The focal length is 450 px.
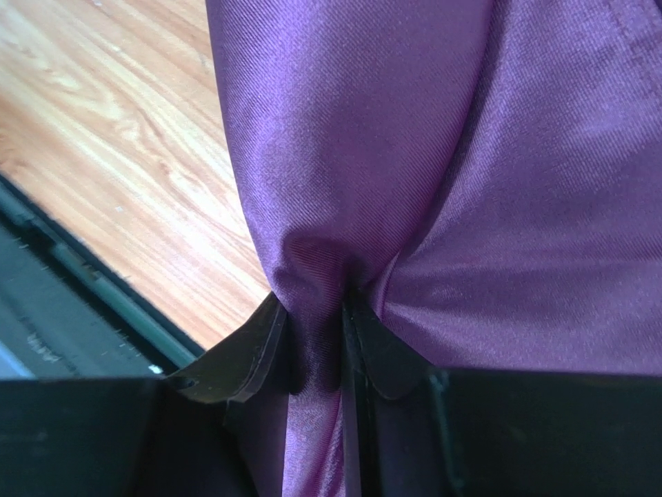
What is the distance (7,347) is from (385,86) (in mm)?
345

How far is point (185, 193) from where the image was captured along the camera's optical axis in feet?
0.573

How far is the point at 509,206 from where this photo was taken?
0.117 meters

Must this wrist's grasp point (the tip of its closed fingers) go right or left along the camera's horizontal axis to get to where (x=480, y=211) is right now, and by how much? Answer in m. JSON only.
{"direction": "right", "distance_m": 0.046}

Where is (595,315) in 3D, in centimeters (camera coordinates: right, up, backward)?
(6.9, -1.7, -11.8)

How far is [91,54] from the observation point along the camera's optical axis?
17.0cm

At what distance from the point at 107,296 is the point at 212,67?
6.21 inches

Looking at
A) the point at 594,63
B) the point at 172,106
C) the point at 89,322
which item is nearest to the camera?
the point at 594,63

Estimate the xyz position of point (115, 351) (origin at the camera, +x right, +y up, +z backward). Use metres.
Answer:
(-0.123, -0.058, -0.248)

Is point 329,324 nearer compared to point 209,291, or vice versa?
point 329,324

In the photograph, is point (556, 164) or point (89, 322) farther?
point (89, 322)

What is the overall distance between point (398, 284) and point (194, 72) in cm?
9.9

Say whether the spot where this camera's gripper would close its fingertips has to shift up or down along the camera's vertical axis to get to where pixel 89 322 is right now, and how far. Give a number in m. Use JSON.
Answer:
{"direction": "down", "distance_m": 0.026}

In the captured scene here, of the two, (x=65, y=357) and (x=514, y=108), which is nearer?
(x=514, y=108)

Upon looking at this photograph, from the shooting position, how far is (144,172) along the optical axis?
0.182 metres

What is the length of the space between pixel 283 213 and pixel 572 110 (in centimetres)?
7.1

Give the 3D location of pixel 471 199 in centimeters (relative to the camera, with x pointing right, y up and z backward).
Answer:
(3.7, 1.3, -11.9)

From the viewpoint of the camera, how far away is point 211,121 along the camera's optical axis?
154 mm

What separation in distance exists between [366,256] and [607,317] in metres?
0.064

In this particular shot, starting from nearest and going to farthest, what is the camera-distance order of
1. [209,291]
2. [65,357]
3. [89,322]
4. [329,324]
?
[329,324] → [209,291] → [89,322] → [65,357]

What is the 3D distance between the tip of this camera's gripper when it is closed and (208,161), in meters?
0.064

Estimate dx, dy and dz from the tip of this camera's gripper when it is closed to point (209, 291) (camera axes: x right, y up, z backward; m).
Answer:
(-0.046, -0.002, -0.041)

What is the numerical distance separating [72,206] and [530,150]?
20.8 centimetres

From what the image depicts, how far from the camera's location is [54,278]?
0.829ft

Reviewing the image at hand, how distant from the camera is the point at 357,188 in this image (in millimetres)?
114

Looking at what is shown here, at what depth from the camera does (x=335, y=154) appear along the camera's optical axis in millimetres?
110

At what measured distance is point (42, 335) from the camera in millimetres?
282
